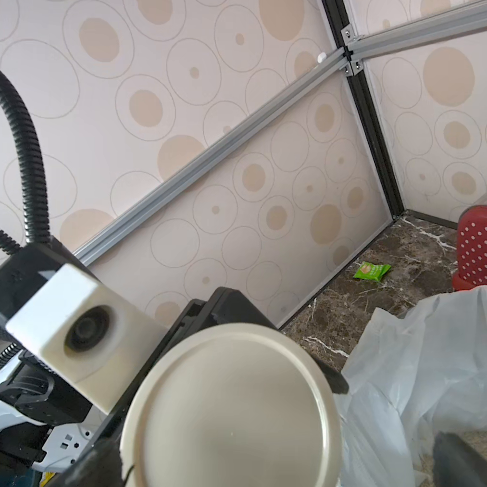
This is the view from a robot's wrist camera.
<question>The beige lid: how far in front of the fingers, along the direction the hand points?</question>
<answer>Looks like 0.8 in.</answer>
<question>From the wrist camera, does the beige lid show up left or right of the gripper?</question>
<answer>Going by the photo, left.</answer>
